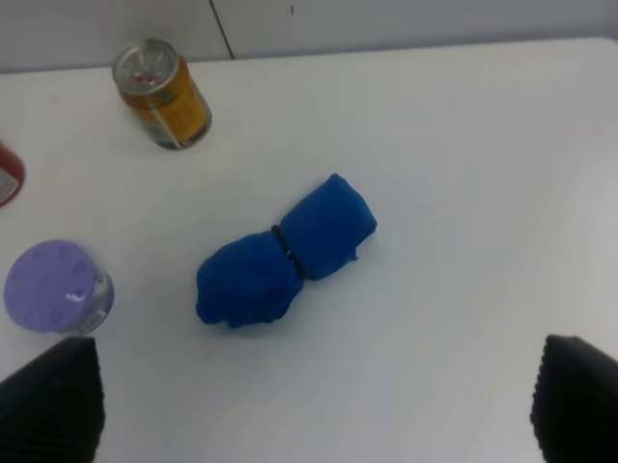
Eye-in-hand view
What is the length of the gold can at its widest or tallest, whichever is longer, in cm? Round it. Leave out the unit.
10

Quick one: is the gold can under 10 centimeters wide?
yep

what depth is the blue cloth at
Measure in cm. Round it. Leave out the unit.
47

